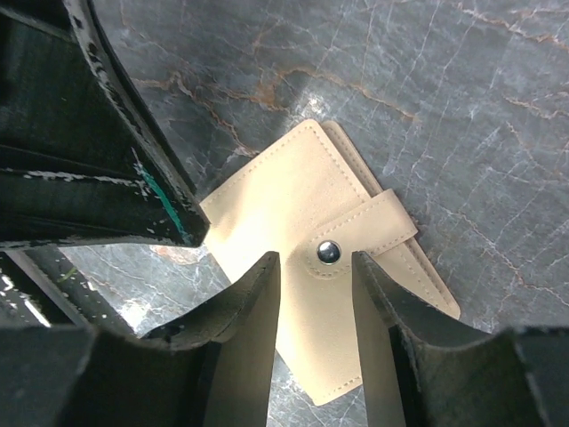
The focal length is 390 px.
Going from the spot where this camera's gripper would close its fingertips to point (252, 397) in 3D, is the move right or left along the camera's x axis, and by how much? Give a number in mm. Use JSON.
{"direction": "left", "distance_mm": 19}

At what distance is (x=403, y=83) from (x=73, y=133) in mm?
125

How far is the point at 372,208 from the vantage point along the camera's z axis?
15.9 cm

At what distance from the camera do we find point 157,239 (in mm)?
148

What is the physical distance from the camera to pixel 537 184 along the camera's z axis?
0.149 meters

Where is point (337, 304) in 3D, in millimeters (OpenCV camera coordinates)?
(24, 40, 168)

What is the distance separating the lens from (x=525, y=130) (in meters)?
0.149

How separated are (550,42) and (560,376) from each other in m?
0.165

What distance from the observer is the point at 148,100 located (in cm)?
19.4

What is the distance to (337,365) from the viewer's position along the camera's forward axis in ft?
0.559

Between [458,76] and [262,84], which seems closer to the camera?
[458,76]

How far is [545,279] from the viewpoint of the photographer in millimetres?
152

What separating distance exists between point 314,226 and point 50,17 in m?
0.113

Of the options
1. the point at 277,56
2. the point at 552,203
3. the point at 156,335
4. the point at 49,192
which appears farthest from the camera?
the point at 277,56

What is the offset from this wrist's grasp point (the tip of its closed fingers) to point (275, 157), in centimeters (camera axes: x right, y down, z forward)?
(-1.6, -4.2, 2.1)

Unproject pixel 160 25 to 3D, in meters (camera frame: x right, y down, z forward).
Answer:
(-0.059, -0.090, 0.188)

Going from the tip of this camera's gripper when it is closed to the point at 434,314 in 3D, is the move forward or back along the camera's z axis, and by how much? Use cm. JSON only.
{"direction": "back", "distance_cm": 6.7}

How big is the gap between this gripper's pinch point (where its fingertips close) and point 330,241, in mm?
19

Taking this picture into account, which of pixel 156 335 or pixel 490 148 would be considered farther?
pixel 490 148

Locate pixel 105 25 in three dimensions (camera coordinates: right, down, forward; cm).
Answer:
(-8.7, -9.2, 19.6)

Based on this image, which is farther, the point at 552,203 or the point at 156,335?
the point at 552,203

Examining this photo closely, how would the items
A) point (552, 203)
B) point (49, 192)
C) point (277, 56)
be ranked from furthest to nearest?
point (277, 56) → point (552, 203) → point (49, 192)

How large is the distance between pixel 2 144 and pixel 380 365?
108mm

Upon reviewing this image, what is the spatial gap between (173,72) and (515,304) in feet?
0.617

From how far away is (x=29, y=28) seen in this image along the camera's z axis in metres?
0.095

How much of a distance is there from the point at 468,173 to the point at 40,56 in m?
0.151

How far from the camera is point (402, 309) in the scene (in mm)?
85
